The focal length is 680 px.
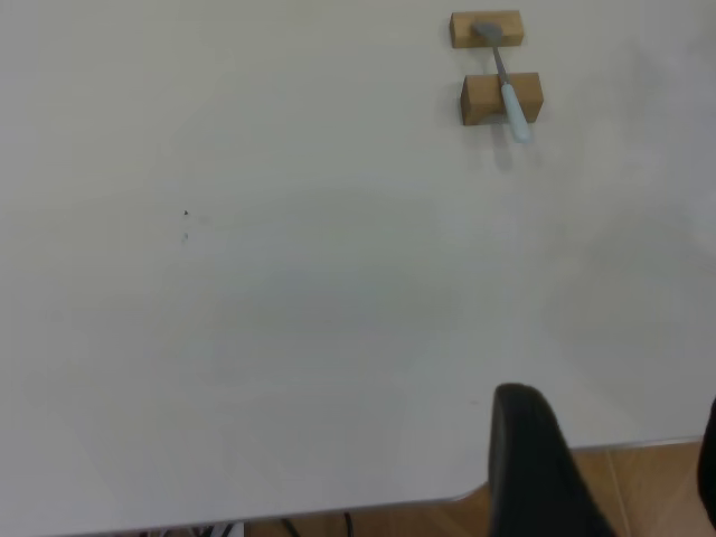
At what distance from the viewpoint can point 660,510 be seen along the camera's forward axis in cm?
142.0

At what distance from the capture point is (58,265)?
53.0 cm

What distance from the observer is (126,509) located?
453 millimetres

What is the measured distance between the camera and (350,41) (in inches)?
24.93

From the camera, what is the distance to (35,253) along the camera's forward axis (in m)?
0.54

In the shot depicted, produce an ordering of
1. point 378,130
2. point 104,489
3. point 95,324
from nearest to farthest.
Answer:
point 104,489 → point 95,324 → point 378,130

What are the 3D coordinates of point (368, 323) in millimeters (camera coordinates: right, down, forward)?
(2, 35, 511)

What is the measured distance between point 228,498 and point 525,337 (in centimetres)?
23.7

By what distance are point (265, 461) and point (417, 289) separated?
0.17m

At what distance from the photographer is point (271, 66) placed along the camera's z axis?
0.62 m

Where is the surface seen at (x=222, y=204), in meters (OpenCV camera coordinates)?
(-0.116, -0.059, 0.556)

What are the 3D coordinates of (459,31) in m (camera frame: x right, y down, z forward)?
(0.085, -0.222, 0.625)

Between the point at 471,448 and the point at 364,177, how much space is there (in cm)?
23.5

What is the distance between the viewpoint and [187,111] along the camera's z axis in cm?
59.6

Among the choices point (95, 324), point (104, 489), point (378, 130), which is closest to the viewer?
point (104, 489)

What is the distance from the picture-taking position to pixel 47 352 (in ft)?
1.64

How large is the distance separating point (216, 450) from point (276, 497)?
0.05 m

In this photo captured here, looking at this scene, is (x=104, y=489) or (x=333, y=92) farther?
(x=333, y=92)

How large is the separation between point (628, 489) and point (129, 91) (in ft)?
4.19

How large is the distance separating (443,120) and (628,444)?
300mm

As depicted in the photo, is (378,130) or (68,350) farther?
(378,130)

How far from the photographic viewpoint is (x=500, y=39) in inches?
24.45

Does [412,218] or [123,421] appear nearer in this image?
[123,421]
